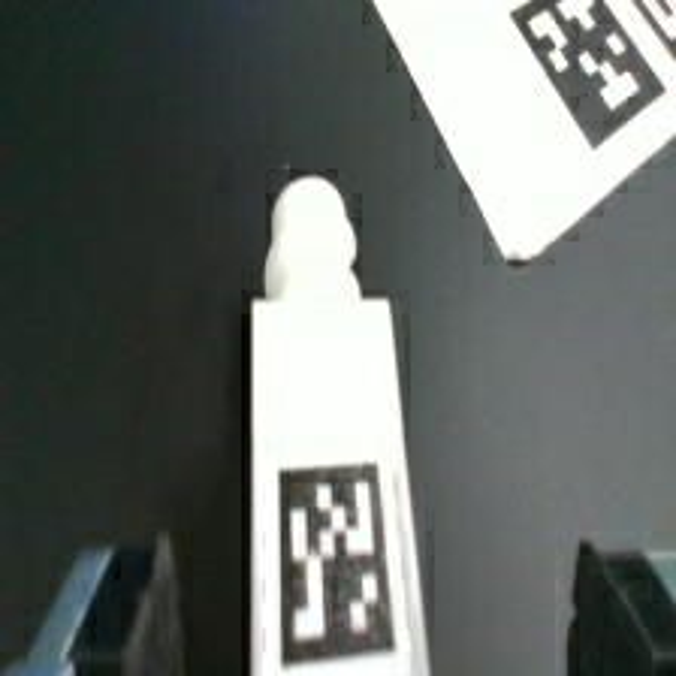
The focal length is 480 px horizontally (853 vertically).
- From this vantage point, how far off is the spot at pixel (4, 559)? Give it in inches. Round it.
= 4
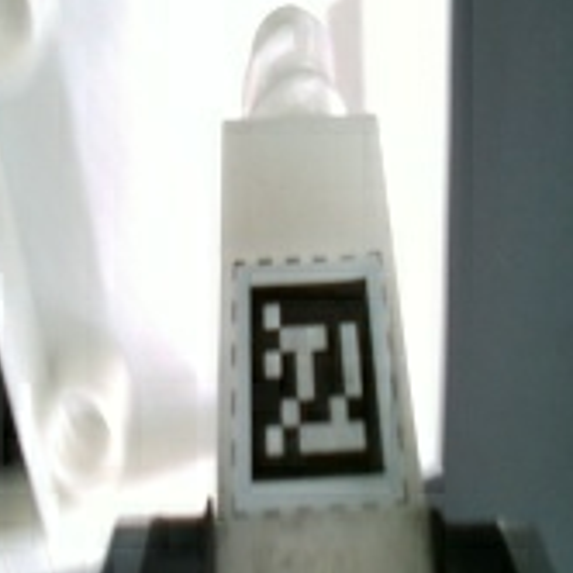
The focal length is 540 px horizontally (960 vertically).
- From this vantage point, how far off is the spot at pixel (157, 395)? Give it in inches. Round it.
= 11
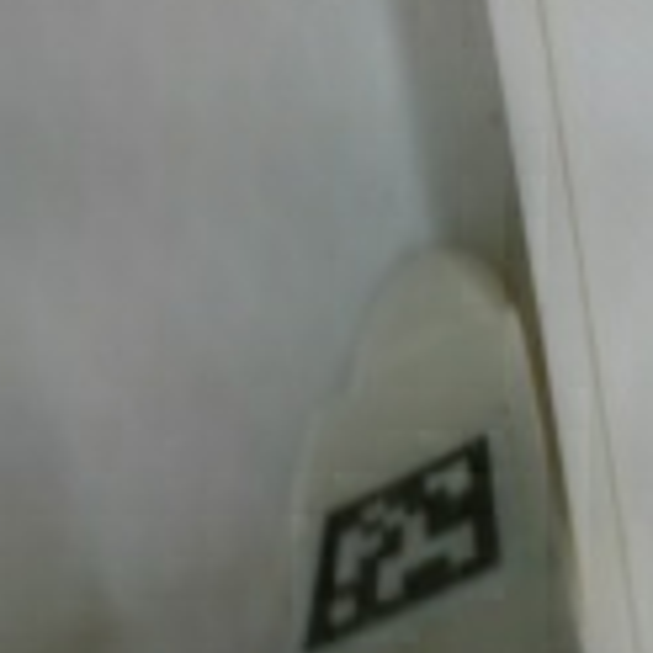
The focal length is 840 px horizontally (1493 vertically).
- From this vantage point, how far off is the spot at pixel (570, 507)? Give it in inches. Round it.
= 5
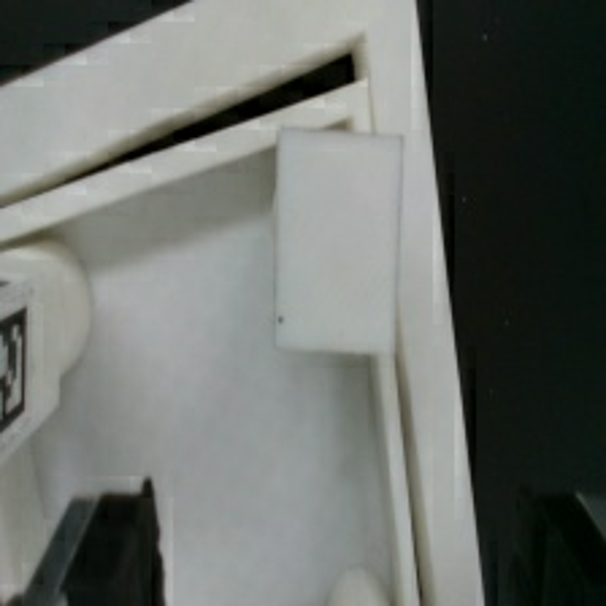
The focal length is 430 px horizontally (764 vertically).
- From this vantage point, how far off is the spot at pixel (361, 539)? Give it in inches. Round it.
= 8
